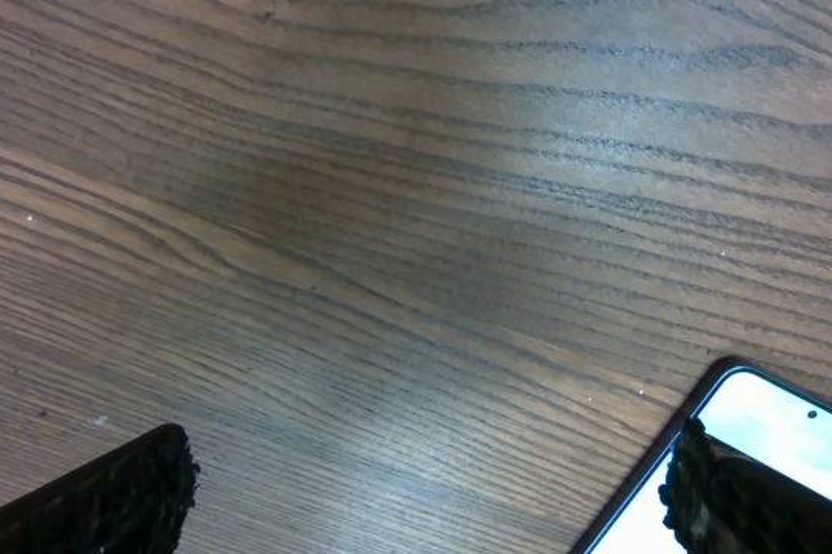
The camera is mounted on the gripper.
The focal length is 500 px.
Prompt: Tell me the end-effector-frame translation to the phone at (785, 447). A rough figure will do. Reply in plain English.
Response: The TCP reaches the phone at (785, 447) after a tool-frame translation of 13 cm right, 7 cm down and 7 cm forward.

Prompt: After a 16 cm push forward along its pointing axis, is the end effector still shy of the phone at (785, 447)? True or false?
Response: False.

